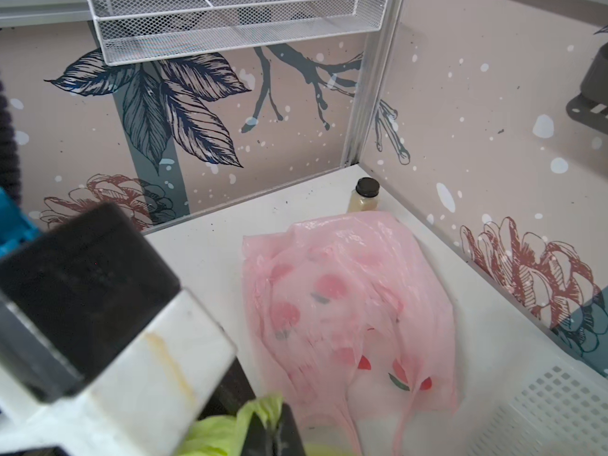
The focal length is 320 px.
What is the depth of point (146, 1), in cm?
43.0
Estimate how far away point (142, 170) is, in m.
0.63
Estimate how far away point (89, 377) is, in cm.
6.1
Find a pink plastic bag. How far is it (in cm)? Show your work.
Pixel: (349, 317)
Opposite edges: (257, 358), (453, 327)
Size in pixels = sqrt((453 - 257)**2 + (358 - 327)**2) = 198 px
Physical size ~ 30.0 cm
Depth = focal length * physical size / size in pixels = 320 * 30.0 / 198 = 48.5 cm
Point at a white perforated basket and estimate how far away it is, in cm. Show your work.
Pixel: (184, 22)
Opposite edges: (95, 26), (384, 12)
Size in pixels = sqrt((384 - 95)**2 + (26 - 12)**2) = 289 px
Physical size ~ 45.2 cm
Depth = focal length * physical size / size in pixels = 320 * 45.2 / 289 = 50.0 cm
